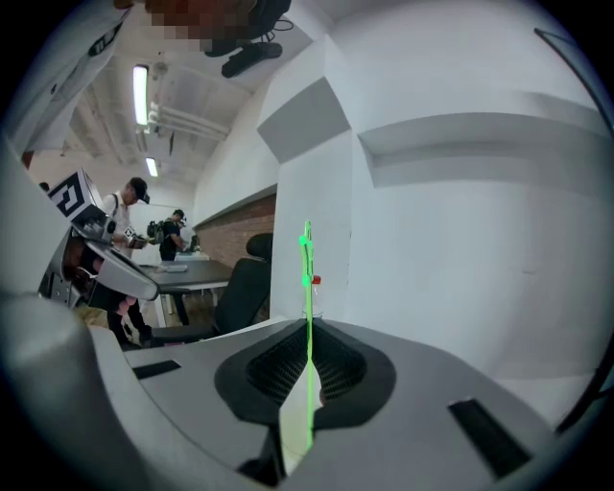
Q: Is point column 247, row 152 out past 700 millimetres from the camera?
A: yes
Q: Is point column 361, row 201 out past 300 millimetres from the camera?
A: yes
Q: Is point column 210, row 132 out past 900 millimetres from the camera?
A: yes
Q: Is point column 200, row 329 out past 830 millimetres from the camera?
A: no
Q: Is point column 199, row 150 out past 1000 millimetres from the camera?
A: yes
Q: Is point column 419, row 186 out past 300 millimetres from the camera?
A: yes
